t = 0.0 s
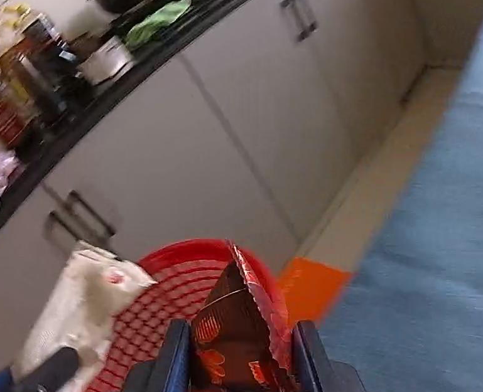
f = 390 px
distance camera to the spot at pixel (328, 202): 1.2 m
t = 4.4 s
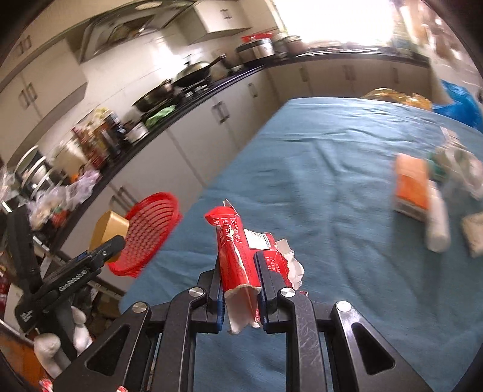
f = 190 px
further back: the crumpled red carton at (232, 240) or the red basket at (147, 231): the red basket
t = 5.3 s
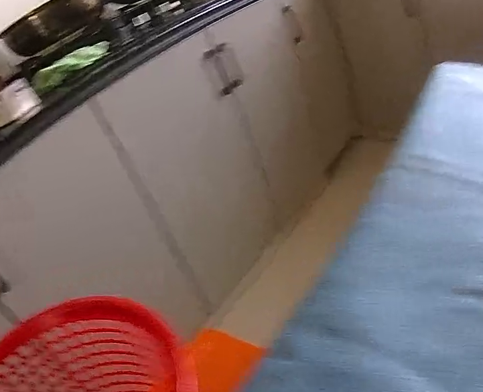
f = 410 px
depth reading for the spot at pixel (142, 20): 1.0 m
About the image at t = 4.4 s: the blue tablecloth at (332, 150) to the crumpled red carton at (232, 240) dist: 0.3 m
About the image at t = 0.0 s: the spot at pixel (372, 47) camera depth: 1.2 m
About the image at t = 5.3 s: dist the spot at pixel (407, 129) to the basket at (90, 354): 0.3 m
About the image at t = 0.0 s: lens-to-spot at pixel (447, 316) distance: 0.2 m
